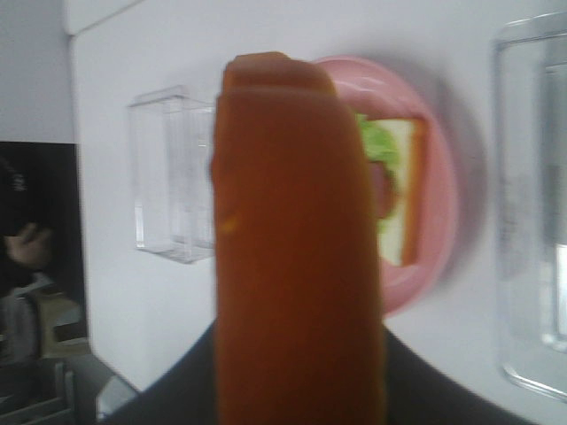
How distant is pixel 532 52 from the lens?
278 mm

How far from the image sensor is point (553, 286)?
0.277 meters

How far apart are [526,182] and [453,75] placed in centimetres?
9.1

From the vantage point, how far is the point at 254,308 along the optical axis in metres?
0.068

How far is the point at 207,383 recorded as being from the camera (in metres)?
0.071

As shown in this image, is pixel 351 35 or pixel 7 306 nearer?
pixel 351 35

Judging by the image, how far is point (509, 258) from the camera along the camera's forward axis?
0.970ft

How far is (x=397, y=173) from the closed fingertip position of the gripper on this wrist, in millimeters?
225

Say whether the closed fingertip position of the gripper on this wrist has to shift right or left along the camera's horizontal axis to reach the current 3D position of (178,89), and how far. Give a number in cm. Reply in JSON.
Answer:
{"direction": "left", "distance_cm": 11.5}

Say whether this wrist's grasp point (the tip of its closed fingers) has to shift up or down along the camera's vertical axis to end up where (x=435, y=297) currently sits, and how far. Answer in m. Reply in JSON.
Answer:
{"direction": "down", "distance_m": 0.044}

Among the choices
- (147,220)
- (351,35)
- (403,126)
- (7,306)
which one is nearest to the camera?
(403,126)

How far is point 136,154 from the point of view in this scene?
0.654 meters

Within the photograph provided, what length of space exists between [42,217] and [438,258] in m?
1.162

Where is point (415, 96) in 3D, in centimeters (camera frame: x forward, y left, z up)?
(30.9, -9.1, 7.0)

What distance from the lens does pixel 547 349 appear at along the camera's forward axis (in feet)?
0.916

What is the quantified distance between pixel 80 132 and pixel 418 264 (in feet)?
2.336

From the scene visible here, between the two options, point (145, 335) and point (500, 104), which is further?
point (145, 335)

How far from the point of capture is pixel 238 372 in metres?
0.067

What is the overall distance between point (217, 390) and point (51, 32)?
2.999ft

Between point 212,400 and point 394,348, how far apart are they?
0.116 feet

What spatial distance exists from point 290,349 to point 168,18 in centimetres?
60.3

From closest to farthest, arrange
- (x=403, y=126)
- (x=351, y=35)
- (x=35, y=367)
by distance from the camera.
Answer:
(x=403, y=126) < (x=351, y=35) < (x=35, y=367)

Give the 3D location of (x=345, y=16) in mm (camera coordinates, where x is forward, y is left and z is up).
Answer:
(386, -54, 157)

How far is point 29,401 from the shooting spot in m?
3.286

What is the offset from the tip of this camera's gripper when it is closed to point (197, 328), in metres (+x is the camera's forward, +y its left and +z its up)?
(0.457, 0.112, -0.140)

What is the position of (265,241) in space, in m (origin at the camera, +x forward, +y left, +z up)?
(0.070, 0.003, -0.007)

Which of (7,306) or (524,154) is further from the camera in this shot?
(7,306)
